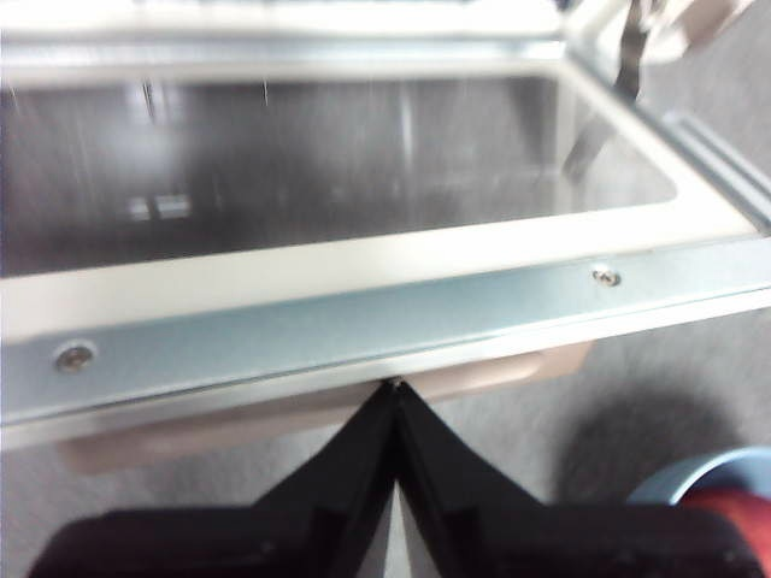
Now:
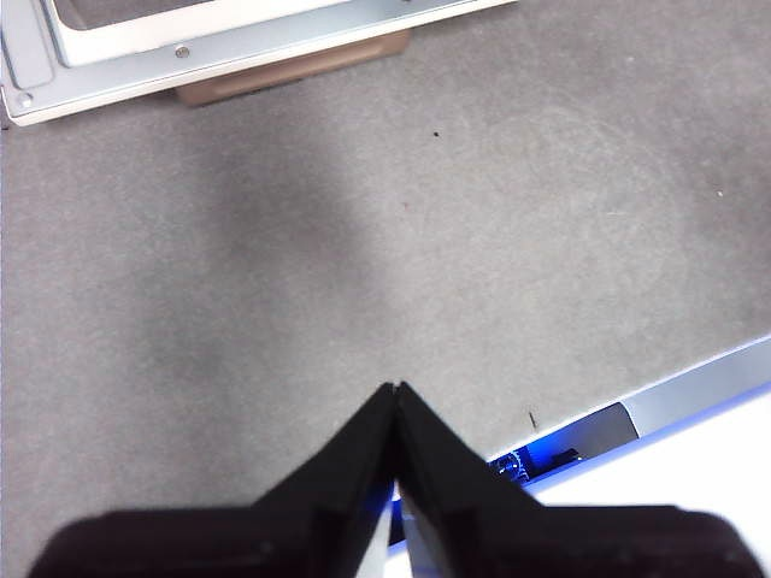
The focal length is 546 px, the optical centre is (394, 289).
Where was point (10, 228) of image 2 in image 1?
out of view
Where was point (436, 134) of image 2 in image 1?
hidden
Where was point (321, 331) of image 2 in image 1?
out of view
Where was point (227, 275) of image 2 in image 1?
out of view
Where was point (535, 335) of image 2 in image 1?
out of view
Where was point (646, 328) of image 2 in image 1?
out of view
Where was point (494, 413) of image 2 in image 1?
out of view
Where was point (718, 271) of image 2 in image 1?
out of view
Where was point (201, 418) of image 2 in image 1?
out of view
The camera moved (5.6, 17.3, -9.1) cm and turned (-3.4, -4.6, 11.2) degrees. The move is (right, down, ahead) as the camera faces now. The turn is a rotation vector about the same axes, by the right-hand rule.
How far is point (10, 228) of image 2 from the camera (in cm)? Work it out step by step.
Match in image 1: out of view, so can't triangulate
Depth by eye ≈ 28.9 cm
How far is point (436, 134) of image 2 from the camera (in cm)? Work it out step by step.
Match in image 1: hidden, so can't triangulate
Depth by eye ≈ 33.4 cm
